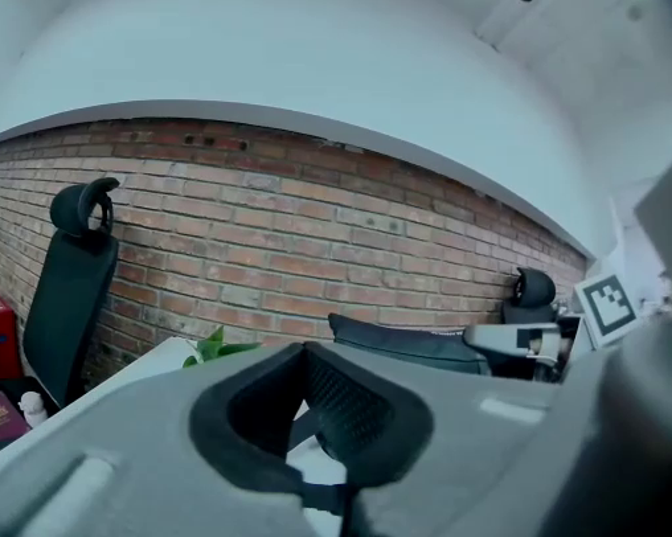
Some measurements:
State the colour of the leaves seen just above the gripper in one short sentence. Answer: The leaves are green.
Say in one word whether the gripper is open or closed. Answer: Open
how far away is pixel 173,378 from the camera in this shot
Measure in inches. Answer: Approximately 2.3 inches
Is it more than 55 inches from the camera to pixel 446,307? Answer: No
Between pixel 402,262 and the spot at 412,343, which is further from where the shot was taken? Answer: Pixel 402,262
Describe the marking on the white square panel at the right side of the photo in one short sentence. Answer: It has a black-and-white blocky pattern like a fiducial marker.
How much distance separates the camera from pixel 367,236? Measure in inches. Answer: Approximately 24.5 inches
